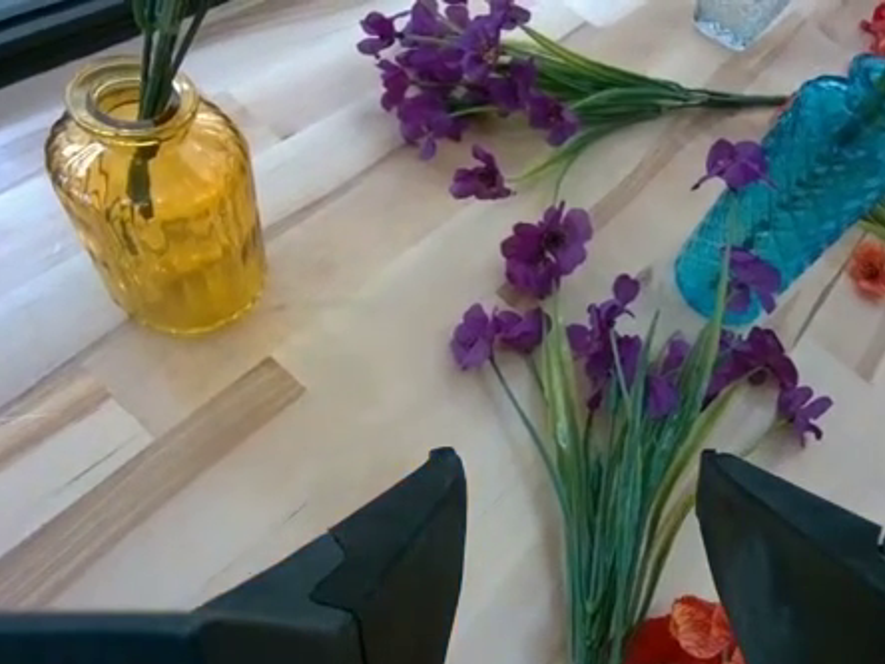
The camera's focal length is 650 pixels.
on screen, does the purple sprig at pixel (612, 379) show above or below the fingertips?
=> Above.
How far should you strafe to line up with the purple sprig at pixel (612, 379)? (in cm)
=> Right 2.7 centimetres.
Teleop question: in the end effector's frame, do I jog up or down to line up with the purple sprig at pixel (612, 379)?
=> Down.
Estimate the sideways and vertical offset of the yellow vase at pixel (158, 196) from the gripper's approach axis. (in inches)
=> Left 5.1 inches and up 1.4 inches.
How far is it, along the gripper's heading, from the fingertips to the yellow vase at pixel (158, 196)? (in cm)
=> 11.4 centimetres.
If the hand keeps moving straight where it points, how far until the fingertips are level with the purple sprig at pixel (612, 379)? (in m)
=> 0.169 metres.
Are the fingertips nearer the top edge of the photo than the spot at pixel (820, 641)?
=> Yes.
